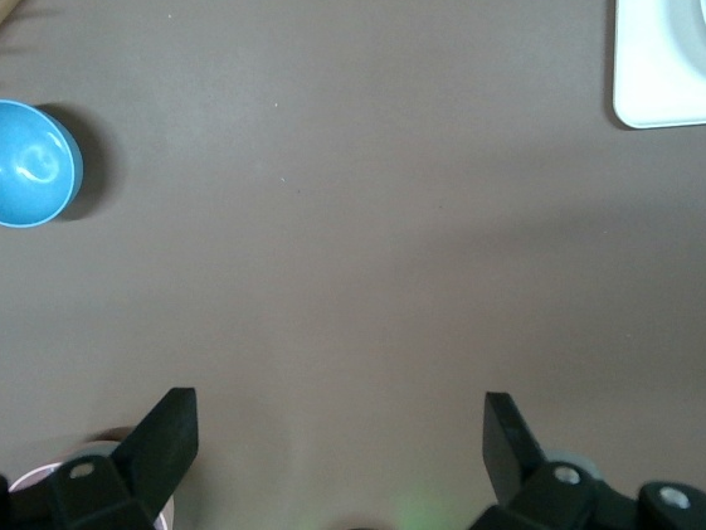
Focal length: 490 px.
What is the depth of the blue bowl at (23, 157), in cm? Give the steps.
Actual span ≈ 13.4 cm
Opposite edges: (24, 105), (24, 227)
Apparent span = 227 - 105 = 122 px
Distance = focal length · actual span / apparent span = 490 · 13.4 / 122 = 53.8 cm
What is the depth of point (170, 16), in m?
0.536
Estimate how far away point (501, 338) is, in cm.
62.5
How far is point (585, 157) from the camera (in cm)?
57.8
